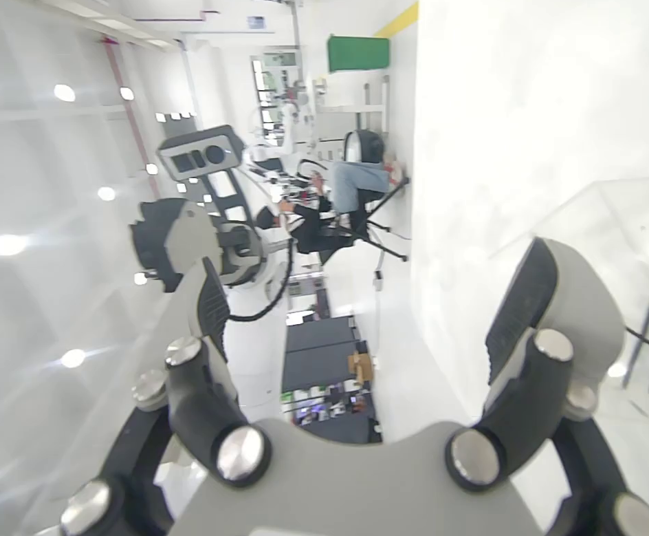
In this picture, how far from the camera is the point at 58,59? Answer: Roughly 5.05 m.
The point at 395,177 is how far from the camera? Answer: Close to 2.33 m.
checking depth order, the point at 61,94 or the point at 402,185 nearer the camera? Answer: the point at 402,185
How distant is the point at 184,59 from the point at 58,59? Answer: The distance is about 1.83 m.
I need to know which is nearer the camera, the point at 184,59 or the point at 406,373. Answer: the point at 406,373
Estimate the distance from the camera to the point at 8,276. Answer: The point at 8,276 sits about 4.49 m away.
How much is the distance from the point at 406,373 to the point at 8,276? Answer: Estimated: 5.12 m.
The point at 402,185 and the point at 395,177: distance? Answer: About 0.14 m apart.
